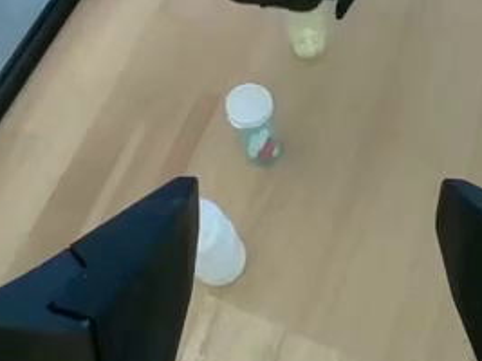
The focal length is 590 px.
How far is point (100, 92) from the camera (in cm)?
61.0
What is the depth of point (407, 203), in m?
0.35
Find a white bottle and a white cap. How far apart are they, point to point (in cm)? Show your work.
White bottle: pixel (221, 257), depth ≈ 31.3 cm
White cap: pixel (250, 107), depth ≈ 33.2 cm
Gap in the image plane ≈ 8.2 cm
Depth gap = 33.2 - 31.3 = 1.9 cm
Distance = √(gap in the image plane² + depth gap²) = √(8.2² + 1.9²) = 8.4 cm
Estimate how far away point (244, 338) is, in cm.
32.7
